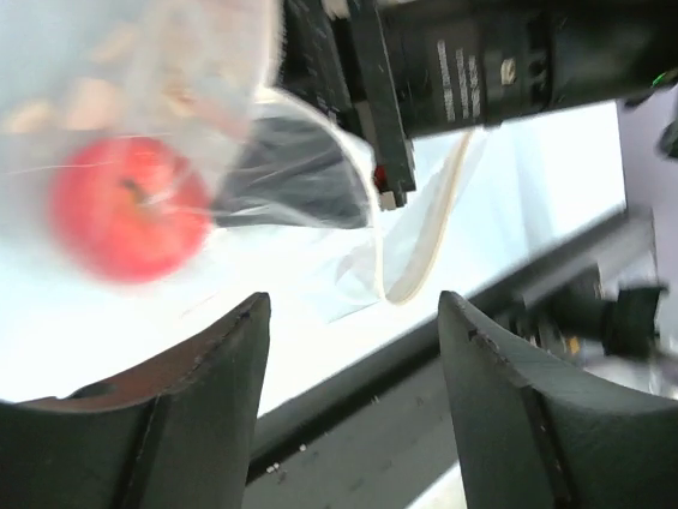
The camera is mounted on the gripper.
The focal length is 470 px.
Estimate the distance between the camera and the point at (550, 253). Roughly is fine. 0.58 metres
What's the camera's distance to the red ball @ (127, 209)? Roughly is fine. 0.28 metres
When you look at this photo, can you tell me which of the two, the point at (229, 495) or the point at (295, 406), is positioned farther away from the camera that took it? the point at (295, 406)
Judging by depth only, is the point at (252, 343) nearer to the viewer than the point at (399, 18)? yes
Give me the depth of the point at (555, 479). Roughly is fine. 0.06 metres
